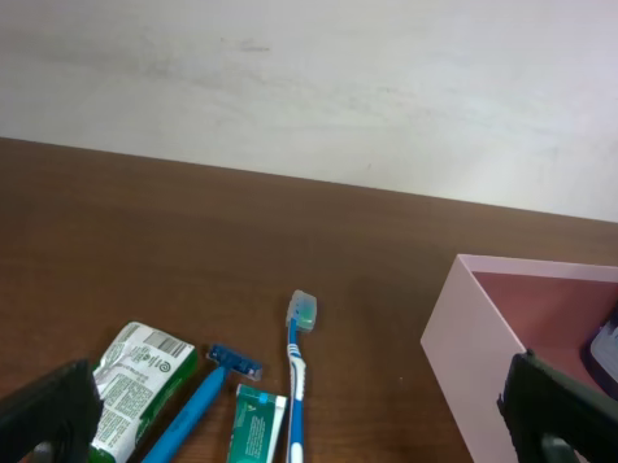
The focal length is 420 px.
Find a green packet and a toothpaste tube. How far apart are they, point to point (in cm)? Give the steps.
Green packet: pixel (143, 370), depth ≈ 25.4 cm
Toothpaste tube: pixel (261, 406), depth ≈ 27.1 cm
Difference in the image plane ≈ 7.5 cm
Depth difference = 27.1 − 25.4 = 1.7 cm
Distance = √(difference in the image plane² + depth difference²) = √(7.5² + 1.7²) = 7.7 cm
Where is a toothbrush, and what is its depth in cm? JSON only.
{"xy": [301, 305], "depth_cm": 36.0}
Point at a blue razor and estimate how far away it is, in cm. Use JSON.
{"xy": [230, 359], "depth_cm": 30.0}
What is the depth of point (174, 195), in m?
0.52
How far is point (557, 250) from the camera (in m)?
0.56
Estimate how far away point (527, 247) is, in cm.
55.7
